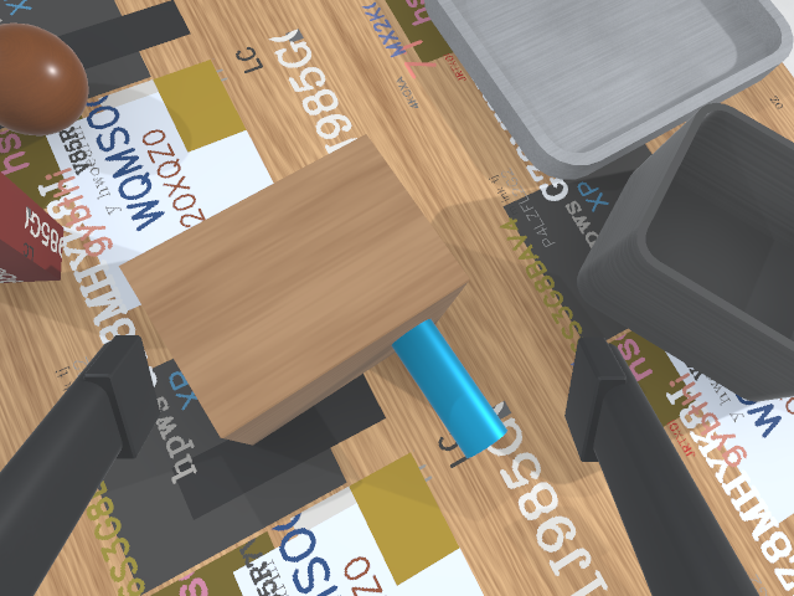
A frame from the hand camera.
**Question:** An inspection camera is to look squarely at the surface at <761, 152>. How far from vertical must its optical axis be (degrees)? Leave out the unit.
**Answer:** 90

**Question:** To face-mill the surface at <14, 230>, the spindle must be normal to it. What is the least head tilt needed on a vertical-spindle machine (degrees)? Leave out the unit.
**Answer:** 90

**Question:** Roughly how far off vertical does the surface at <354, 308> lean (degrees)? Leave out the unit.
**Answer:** 90

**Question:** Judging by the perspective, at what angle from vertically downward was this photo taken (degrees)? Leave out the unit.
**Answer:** 17

